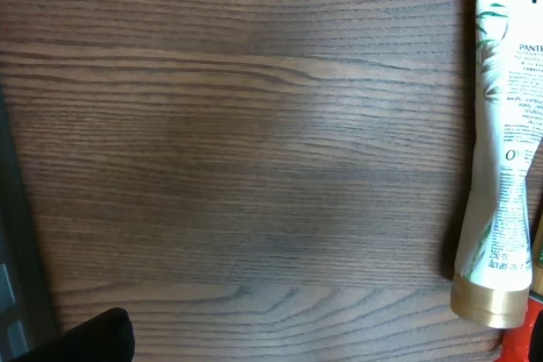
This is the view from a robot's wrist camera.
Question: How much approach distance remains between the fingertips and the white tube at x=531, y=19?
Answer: Around 0.177 metres forward.

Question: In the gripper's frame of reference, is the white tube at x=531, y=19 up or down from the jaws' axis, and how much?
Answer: Move the gripper 0.069 metres up.

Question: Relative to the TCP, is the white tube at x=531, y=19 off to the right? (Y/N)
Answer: Y

